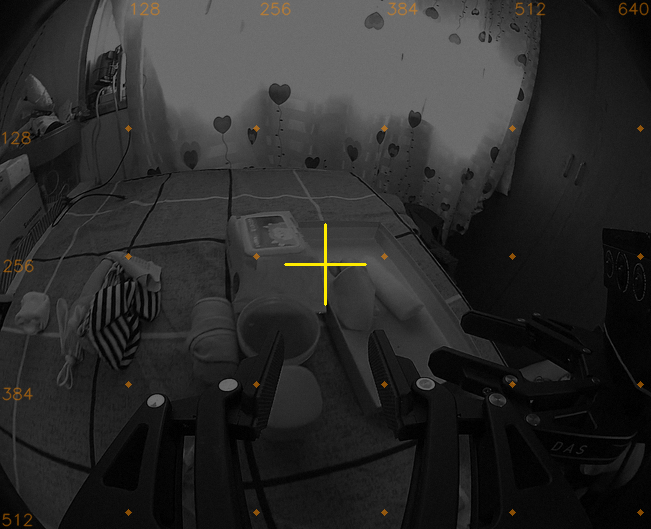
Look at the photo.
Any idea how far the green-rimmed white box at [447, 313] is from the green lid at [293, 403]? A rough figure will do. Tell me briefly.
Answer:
Looks like 9 inches.
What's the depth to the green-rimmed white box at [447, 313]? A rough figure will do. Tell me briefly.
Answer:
Its depth is about 12 inches.
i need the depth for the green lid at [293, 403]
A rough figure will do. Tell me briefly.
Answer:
I'd estimate 6 inches.
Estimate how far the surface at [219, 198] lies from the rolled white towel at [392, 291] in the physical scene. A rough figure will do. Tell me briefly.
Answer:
Approximately 14 inches.
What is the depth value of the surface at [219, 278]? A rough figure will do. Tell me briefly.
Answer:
It's about 12 inches away.
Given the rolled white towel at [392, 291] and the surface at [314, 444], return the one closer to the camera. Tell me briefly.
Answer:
The surface at [314, 444] is closer.
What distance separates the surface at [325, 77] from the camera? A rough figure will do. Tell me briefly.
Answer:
The camera is 21 inches from the surface at [325, 77].
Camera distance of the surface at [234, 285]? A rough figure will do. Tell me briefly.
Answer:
Depth: 11 inches.
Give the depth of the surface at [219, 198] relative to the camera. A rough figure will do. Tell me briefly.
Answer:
Maybe 18 inches.
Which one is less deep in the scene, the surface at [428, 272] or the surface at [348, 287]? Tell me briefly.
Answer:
The surface at [348, 287] is in front.
